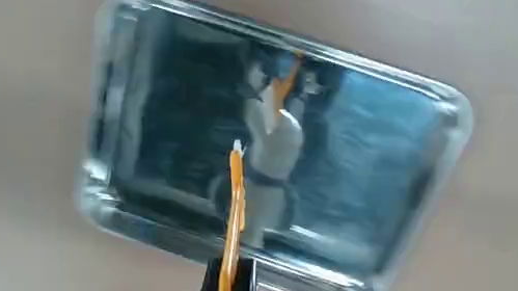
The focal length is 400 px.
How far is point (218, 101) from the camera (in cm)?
31.9
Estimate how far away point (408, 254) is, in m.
0.334
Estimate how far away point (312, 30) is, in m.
0.292
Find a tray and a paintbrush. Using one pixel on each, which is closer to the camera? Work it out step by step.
Tray: pixel (164, 123), depth ~ 33.3 cm
Paintbrush: pixel (233, 216), depth ~ 17.0 cm
Compare the depths: 17.0 < 33.3
Answer: paintbrush
